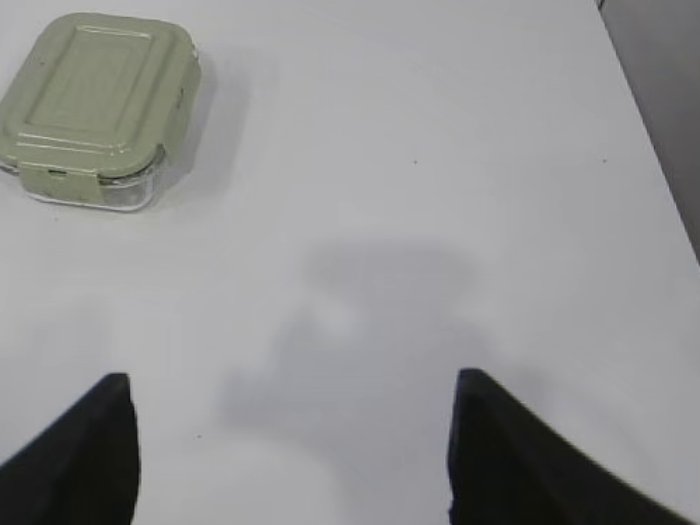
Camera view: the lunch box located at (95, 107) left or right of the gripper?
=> left
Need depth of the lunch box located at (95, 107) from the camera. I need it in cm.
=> 40.6
